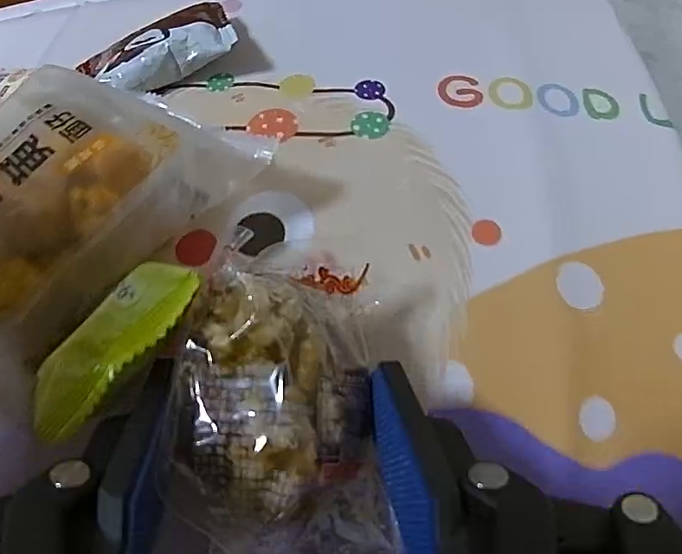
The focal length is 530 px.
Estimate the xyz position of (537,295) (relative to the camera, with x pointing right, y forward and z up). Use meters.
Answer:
(0.063, 0.161, -0.007)

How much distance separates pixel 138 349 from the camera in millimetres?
108

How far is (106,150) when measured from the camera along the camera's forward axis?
0.470 feet

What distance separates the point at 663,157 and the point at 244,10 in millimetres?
214

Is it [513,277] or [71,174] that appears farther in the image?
[513,277]

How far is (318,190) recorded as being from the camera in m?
0.18

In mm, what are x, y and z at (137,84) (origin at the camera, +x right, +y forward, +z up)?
(-88, 208, 84)

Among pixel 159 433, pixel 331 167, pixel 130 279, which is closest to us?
pixel 159 433

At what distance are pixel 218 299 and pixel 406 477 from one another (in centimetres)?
5.6

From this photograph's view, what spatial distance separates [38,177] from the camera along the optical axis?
13.6 centimetres

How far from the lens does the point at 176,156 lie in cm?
15.0

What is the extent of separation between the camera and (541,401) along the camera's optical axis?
0.14 m

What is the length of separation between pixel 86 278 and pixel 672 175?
0.22m

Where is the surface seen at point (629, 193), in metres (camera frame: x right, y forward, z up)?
(0.111, 0.179, 0.029)

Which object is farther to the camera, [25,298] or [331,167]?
[331,167]

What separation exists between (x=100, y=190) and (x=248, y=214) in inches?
2.19

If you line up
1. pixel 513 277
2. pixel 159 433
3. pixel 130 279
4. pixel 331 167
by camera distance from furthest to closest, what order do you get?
pixel 331 167 → pixel 513 277 → pixel 130 279 → pixel 159 433

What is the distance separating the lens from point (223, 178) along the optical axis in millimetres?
166

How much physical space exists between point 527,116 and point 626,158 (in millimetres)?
45

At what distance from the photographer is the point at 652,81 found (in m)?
0.21

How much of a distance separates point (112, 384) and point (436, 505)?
72 millimetres

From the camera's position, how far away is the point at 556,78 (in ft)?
0.70

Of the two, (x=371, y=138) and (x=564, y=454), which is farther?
(x=371, y=138)
